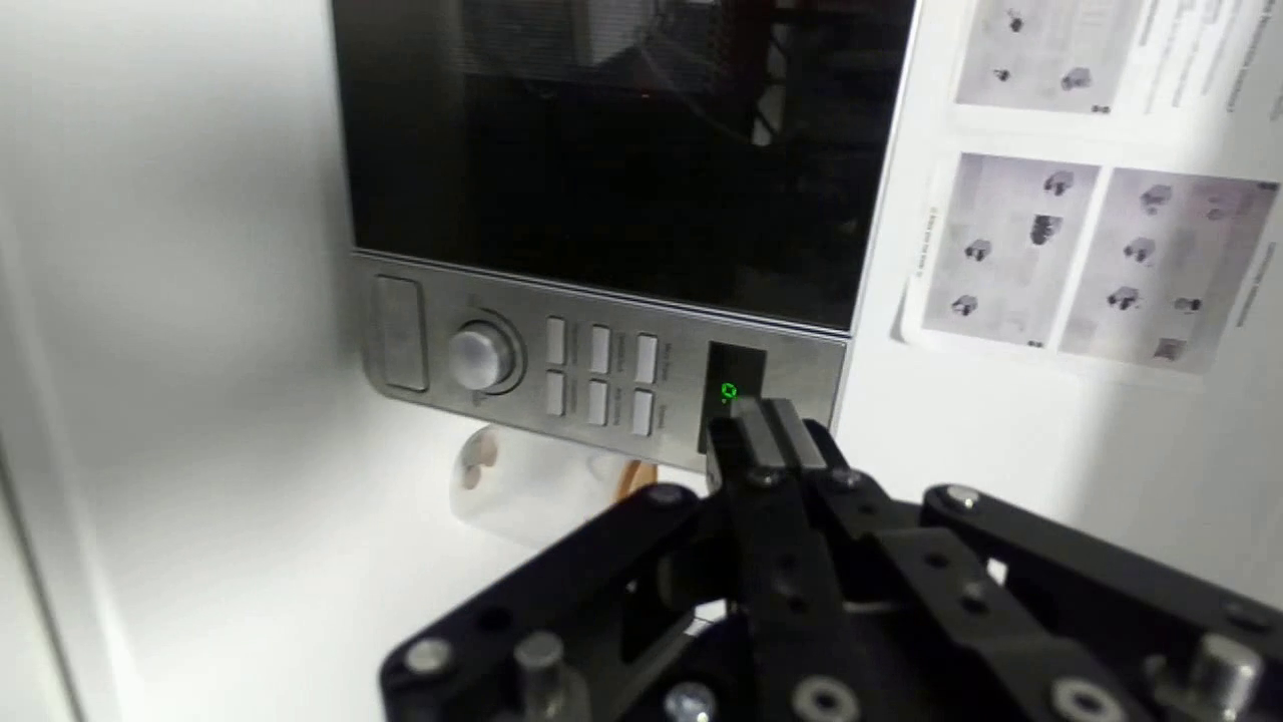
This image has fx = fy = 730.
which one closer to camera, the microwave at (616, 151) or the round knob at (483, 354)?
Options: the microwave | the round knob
the microwave
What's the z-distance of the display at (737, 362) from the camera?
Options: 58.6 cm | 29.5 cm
29.5 cm
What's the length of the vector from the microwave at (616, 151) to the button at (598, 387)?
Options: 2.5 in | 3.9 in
3.9 in
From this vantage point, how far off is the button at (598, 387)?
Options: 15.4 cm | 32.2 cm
32.2 cm
